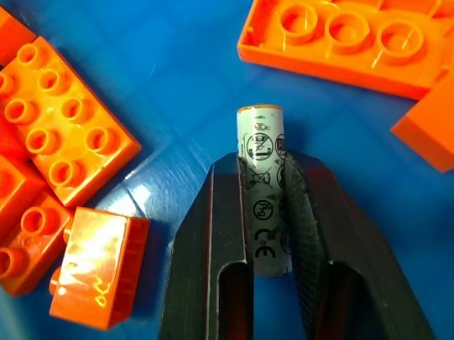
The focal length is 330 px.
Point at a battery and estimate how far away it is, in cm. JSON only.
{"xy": [260, 131], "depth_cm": 9.4}
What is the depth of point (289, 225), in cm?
8.7
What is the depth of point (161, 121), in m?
0.12
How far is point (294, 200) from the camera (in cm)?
8.3
